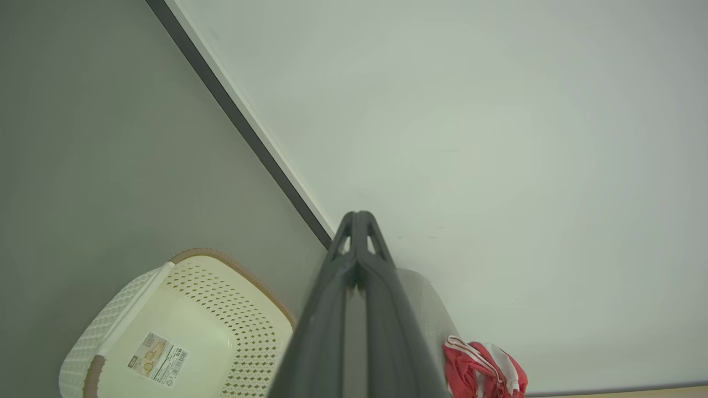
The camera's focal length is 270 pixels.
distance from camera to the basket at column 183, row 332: 47.2 cm
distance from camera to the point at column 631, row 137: 56.3 cm
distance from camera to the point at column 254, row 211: 70.5 cm
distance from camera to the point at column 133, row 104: 48.2 cm
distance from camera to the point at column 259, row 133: 66.9 cm
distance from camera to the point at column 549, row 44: 49.3 cm
